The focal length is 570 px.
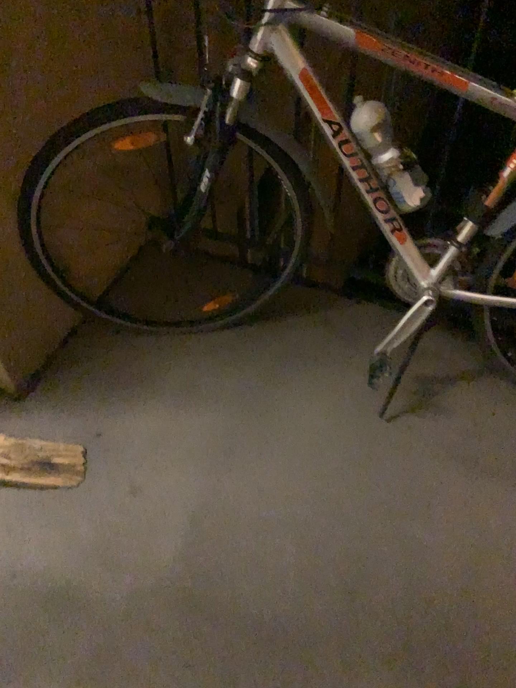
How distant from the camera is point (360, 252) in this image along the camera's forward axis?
1729 mm

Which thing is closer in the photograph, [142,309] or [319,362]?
[319,362]

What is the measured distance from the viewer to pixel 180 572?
117 cm

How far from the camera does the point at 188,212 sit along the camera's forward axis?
4.34 feet

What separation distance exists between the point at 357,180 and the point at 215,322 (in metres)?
0.61

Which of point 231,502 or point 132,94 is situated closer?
point 231,502

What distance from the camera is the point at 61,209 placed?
1.43 metres

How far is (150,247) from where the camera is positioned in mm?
1859

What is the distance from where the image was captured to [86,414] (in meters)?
1.44

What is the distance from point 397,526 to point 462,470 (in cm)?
21

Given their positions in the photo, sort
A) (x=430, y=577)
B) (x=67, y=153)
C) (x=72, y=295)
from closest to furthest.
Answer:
(x=430, y=577), (x=67, y=153), (x=72, y=295)

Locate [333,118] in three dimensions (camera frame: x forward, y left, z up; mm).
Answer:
(1154, -154, 441)

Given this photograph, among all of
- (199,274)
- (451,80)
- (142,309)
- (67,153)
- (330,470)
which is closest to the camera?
(451,80)

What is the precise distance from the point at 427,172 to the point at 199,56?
958 millimetres

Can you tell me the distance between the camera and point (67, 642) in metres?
1.10

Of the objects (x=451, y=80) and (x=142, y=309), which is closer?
(x=451, y=80)

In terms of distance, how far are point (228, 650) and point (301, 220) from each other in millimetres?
929

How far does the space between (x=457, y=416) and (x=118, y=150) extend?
1181 mm

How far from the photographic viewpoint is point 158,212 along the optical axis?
1870 millimetres

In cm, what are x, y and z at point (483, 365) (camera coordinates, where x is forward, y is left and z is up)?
(153, -61, -8)

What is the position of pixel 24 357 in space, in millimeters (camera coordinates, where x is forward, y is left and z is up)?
(1438, 585, -52)

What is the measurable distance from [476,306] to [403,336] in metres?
0.19

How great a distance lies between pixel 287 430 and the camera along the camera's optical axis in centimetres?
140
